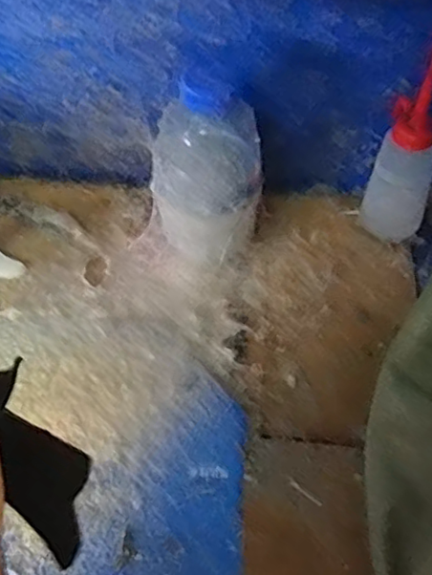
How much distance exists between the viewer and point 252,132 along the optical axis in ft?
1.513

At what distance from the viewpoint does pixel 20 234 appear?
22.68 inches

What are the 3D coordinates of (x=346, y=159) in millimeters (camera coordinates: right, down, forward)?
(117, -115, 562)

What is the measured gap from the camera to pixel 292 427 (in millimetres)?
459

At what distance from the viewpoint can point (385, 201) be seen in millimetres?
544

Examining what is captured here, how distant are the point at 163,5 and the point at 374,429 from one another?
33.8 cm

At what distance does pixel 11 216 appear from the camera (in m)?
0.586

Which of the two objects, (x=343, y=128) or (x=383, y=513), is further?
(x=343, y=128)

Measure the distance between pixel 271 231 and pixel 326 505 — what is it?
24.5cm

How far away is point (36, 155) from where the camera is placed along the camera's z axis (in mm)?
603

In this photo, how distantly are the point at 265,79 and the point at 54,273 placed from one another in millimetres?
248

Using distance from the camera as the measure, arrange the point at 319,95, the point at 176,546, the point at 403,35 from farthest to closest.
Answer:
the point at 319,95 > the point at 403,35 > the point at 176,546

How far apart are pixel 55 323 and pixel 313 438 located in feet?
0.751

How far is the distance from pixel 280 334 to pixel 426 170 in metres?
0.178

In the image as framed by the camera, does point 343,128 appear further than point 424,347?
Yes

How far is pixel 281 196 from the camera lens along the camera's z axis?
1.941 ft

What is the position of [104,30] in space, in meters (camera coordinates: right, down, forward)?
(-0.088, -0.204, 0.481)

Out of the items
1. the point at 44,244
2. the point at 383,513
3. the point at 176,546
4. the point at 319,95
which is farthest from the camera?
the point at 44,244

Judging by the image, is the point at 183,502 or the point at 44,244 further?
the point at 44,244

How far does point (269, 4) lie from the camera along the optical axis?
0.451 meters

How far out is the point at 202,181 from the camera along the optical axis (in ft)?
1.522

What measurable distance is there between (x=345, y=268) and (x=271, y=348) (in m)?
0.104

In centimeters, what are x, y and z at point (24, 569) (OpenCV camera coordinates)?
(-12.7, 18.8, 40.5)
